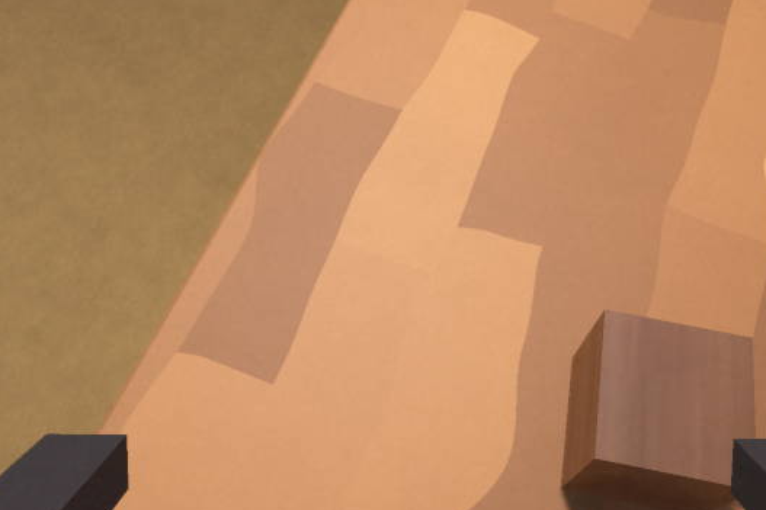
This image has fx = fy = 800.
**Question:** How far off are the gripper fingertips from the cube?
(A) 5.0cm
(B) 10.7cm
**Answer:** B

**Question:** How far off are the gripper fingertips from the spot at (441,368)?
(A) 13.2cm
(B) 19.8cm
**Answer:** A

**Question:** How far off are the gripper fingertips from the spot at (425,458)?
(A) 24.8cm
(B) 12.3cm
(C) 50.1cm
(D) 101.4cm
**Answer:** B

